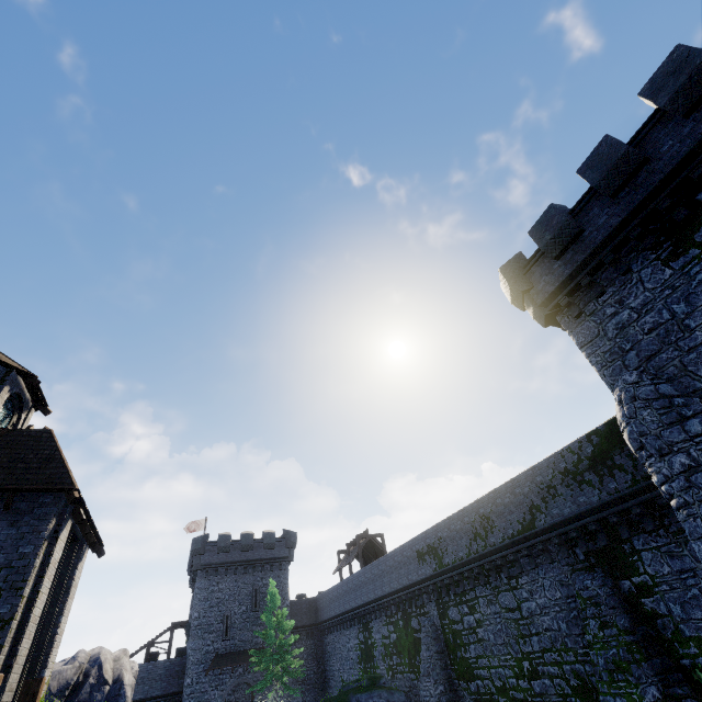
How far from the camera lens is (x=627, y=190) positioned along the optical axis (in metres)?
11.6

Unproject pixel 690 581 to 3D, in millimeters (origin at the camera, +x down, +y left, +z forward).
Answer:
(7647, -11244, 11625)

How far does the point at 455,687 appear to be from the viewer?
67.2 ft

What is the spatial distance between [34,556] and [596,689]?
20726mm

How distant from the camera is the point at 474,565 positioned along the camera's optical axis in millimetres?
19812

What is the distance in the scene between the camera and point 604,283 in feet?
40.7

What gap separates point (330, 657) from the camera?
3716 cm

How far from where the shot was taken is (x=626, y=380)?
441 inches

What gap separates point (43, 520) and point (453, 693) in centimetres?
2327

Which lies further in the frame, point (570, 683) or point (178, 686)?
point (178, 686)

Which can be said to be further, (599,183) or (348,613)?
(348,613)

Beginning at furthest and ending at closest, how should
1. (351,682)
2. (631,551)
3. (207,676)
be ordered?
(207,676), (351,682), (631,551)

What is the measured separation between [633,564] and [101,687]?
21799 mm

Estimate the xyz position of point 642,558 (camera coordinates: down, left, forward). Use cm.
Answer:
(766, -1073, 1294)

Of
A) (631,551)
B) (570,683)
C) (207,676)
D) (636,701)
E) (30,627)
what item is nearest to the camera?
(30,627)

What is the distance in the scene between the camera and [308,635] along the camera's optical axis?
40062 millimetres

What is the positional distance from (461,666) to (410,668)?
20.3 feet

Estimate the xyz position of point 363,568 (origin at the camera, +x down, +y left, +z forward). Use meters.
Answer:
(19.75, -1.14, 31.84)

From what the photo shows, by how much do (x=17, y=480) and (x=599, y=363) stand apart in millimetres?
19936

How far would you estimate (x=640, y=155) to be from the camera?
11078 millimetres

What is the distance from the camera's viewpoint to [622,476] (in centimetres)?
1344

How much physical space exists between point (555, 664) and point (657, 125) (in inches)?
836

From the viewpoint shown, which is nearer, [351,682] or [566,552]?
[566,552]
